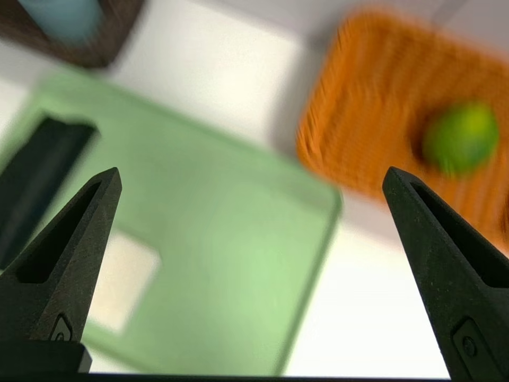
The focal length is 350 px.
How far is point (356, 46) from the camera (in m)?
0.388
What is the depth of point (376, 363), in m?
0.358
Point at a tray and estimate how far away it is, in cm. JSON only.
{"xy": [231, 211], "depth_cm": 39.0}
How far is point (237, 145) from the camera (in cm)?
40.9
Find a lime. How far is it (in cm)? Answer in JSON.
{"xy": [459, 144], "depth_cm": 35.4}
